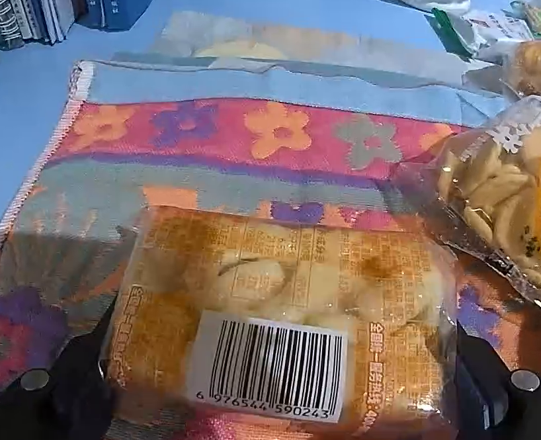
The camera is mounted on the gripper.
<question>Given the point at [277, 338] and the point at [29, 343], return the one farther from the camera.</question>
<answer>point at [29, 343]</answer>
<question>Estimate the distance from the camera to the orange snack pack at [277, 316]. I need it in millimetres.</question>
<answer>86</answer>
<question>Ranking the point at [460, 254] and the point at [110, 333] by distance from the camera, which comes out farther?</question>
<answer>point at [460, 254]</answer>
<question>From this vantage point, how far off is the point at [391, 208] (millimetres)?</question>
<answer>140</answer>
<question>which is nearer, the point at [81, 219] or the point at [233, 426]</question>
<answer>point at [233, 426]</answer>
